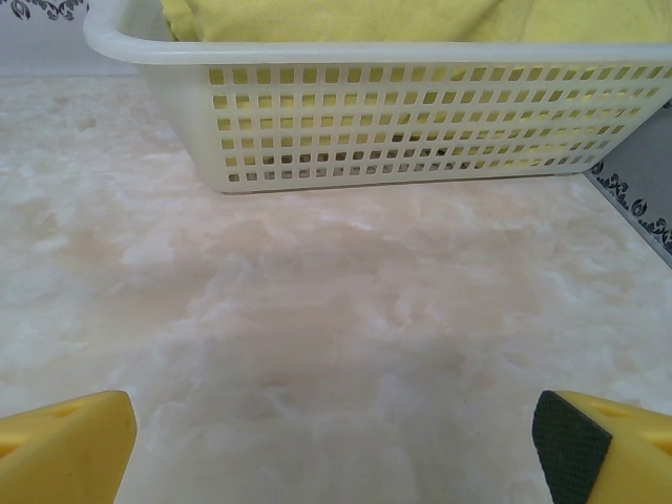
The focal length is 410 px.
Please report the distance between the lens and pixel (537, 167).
Roughly 289 mm.
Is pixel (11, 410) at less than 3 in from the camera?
no
